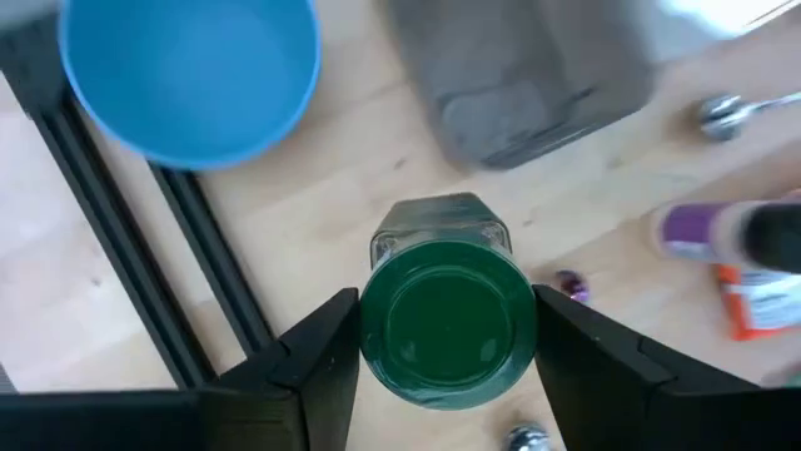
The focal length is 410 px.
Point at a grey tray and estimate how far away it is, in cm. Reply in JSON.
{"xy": [526, 75], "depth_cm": 32.9}
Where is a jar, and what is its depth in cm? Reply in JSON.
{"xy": [447, 318], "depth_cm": 9.1}
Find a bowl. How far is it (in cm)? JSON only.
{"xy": [188, 75], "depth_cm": 28.0}
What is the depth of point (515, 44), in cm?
32.7
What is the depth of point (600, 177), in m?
0.340
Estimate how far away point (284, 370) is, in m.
0.064
